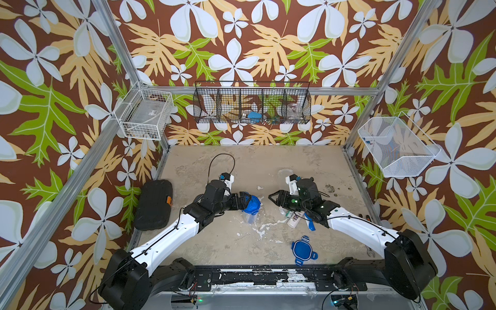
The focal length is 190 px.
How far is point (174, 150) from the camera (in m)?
1.236
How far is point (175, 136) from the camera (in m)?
1.217
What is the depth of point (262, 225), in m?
0.907
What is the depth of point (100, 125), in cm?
70.4
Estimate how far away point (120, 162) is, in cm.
82.3
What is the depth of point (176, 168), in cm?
112.2
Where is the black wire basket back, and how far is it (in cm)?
(228, 102), 101.6 cm
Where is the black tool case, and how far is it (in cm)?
(154, 204), 90.0 cm
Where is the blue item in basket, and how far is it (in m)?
(254, 116), 0.960 m
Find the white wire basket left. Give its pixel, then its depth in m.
(144, 114), 0.868 m
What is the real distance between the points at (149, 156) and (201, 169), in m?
0.297
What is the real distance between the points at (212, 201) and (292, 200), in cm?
31.3
